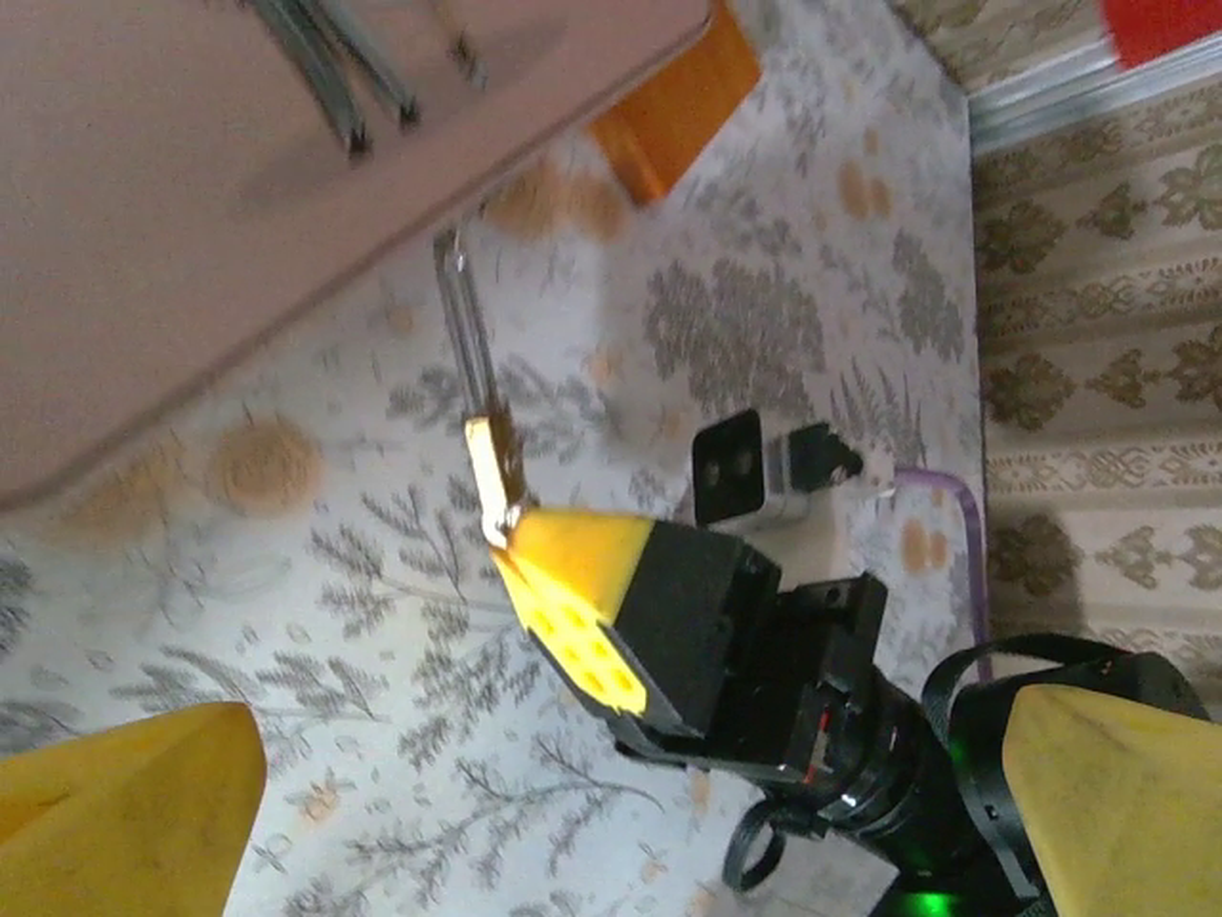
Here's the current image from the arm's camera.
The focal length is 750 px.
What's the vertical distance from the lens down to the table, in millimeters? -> 219 millimeters
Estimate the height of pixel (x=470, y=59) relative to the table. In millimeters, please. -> 85 millimeters
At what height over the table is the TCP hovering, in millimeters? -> 151 millimeters
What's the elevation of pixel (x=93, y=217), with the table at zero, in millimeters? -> 86 millimeters
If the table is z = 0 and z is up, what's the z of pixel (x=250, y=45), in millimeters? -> 85 millimeters
